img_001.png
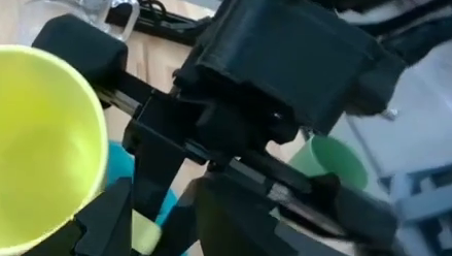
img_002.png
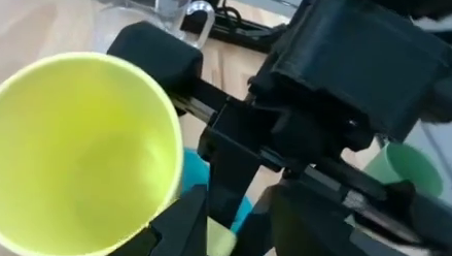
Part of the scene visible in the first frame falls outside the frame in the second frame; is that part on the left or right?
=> right
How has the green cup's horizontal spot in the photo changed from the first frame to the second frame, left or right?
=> right
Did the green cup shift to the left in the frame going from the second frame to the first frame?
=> yes
